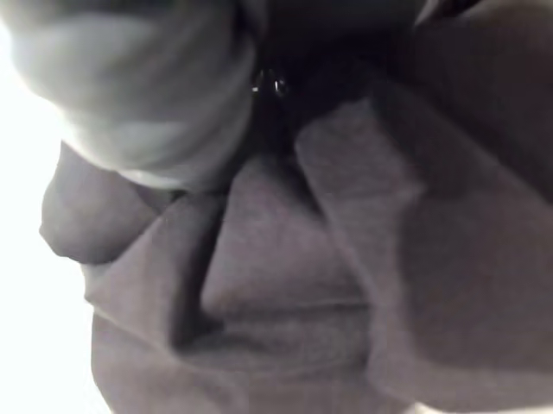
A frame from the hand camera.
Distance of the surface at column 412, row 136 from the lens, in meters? approx. 0.062 meters
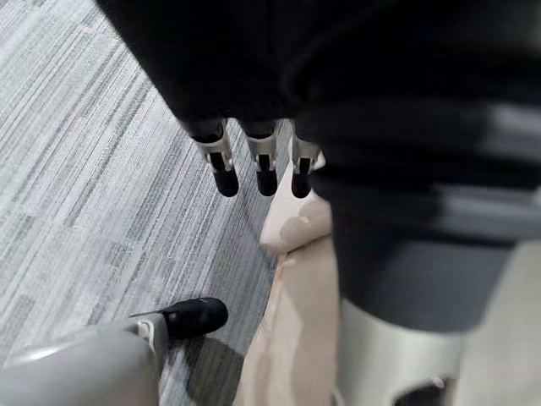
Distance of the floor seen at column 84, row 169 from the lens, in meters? approx. 0.535 meters
